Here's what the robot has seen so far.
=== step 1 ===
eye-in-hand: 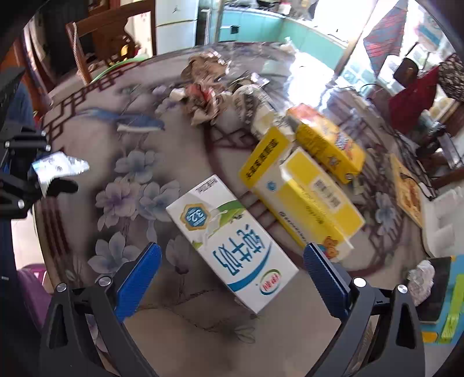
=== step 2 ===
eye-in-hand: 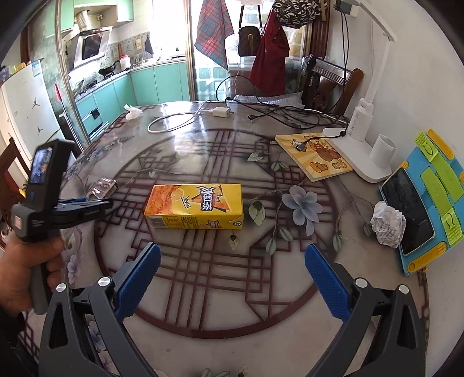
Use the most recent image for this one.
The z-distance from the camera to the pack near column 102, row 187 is 10.4 in.
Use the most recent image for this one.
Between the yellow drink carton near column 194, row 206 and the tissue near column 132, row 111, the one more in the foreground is the yellow drink carton.
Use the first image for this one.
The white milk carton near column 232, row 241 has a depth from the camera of 5.2 in.
